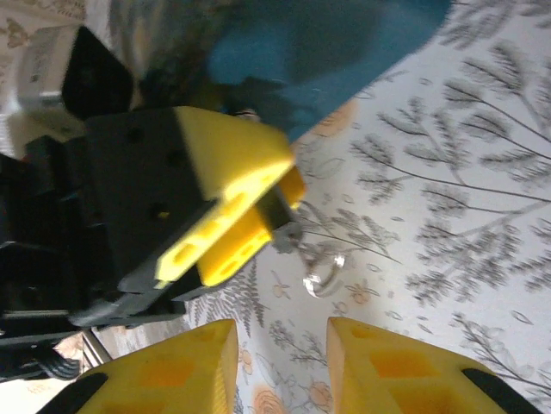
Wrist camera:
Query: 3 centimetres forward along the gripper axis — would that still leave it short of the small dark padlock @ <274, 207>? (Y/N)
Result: Y
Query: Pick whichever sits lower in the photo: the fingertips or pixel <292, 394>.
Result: Pixel <292, 394> is lower in the photo.
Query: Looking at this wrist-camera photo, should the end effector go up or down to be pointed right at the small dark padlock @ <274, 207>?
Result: That's a move up.
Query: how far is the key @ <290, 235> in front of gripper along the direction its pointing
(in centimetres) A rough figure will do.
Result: Roughly 4 centimetres ahead of the tips.
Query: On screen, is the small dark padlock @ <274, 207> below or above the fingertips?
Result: The small dark padlock @ <274, 207> appears above the fingertips in the picture.
